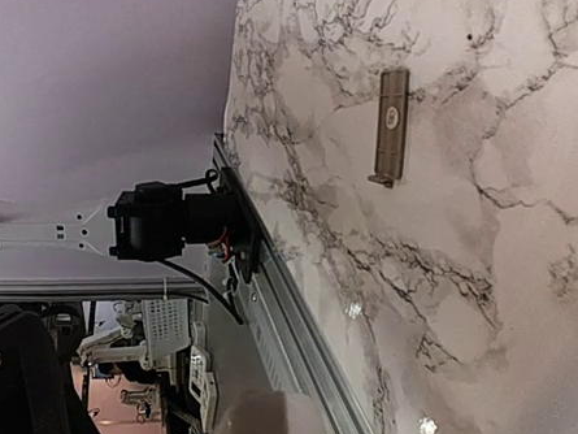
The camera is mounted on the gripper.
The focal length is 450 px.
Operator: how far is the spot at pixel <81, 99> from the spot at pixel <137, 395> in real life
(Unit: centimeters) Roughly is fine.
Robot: about 349 centimeters
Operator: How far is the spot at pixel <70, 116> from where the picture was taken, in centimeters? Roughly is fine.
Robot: about 63 centimeters
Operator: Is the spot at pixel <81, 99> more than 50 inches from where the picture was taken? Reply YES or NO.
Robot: NO
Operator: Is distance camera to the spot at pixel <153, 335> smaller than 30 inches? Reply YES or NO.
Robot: NO
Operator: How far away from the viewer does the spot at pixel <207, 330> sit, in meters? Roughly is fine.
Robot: about 0.80 meters
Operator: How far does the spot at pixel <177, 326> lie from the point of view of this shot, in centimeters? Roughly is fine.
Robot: about 107 centimeters
